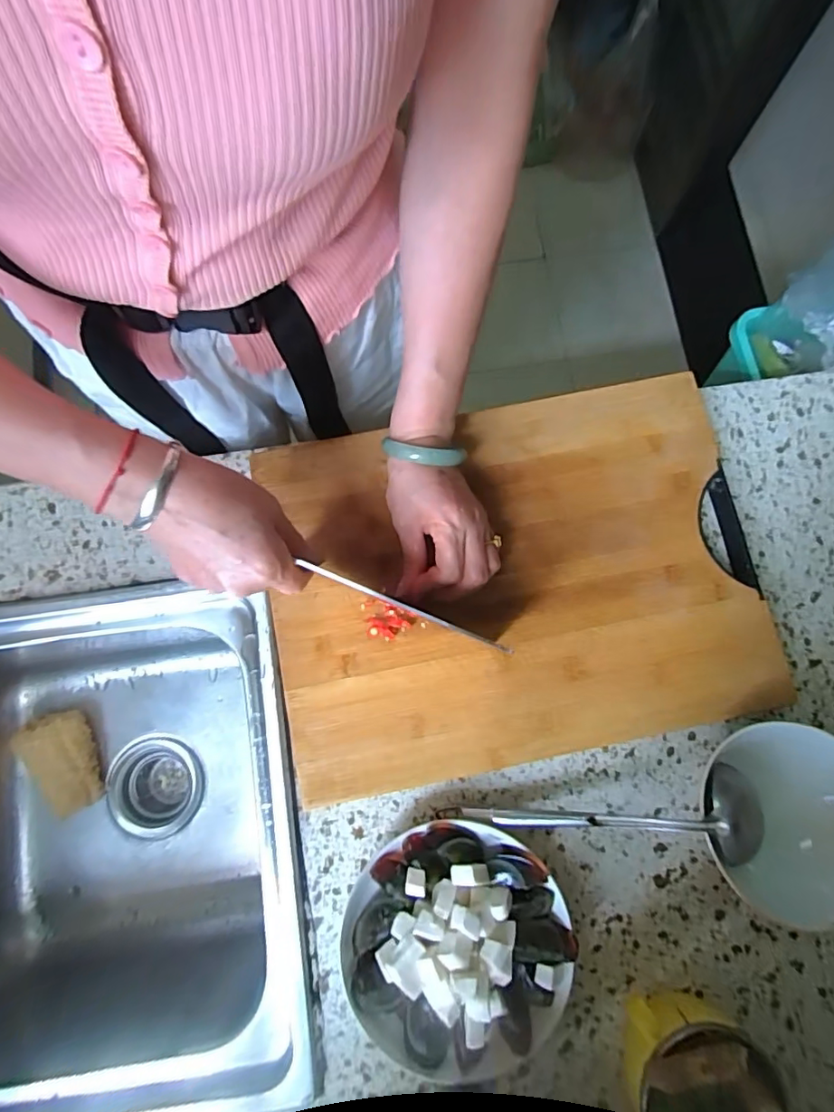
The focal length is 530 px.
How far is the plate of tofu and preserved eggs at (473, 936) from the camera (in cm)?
38.8
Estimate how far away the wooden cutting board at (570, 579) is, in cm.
43.8
